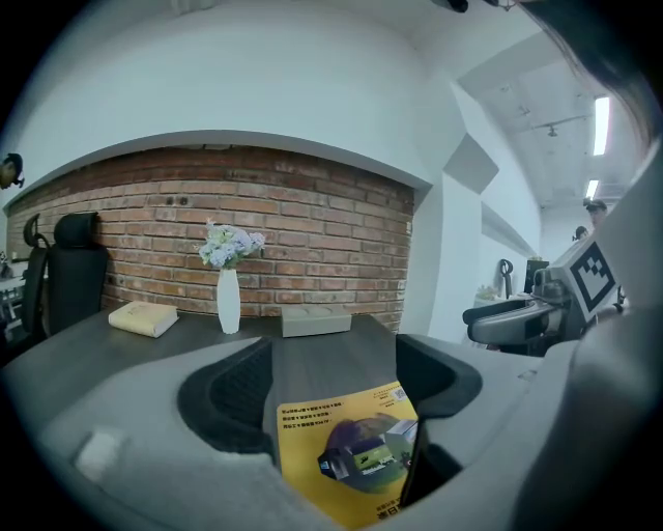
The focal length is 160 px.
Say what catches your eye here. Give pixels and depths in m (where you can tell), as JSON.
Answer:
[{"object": "book", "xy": [144, 317]}, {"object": "brick wall", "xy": [310, 240], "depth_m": 0.620}, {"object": "flat beige box", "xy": [317, 322], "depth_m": 0.499}]

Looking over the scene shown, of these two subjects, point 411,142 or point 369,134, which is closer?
point 369,134

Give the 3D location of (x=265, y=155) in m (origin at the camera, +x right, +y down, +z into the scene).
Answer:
(-0.276, -0.429, 0.522)

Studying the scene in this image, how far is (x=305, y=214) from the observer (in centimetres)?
60.3

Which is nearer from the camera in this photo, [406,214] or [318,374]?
[318,374]

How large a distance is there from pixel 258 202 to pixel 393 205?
2.018 feet

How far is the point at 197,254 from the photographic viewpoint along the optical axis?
0.485 metres

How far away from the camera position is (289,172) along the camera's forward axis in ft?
1.846

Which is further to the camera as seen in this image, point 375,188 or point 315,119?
point 375,188

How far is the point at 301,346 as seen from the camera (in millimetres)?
436

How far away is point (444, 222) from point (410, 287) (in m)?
0.367

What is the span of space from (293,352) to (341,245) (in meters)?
0.445

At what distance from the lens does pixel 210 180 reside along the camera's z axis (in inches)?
18.46

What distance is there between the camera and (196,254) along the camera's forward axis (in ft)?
1.585

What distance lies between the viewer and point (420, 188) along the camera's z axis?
69.6cm

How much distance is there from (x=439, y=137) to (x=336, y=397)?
106.4 centimetres

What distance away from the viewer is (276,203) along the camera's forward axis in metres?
0.563

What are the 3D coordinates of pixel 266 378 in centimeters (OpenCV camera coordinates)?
(-3.8, 6.5, 7.2)
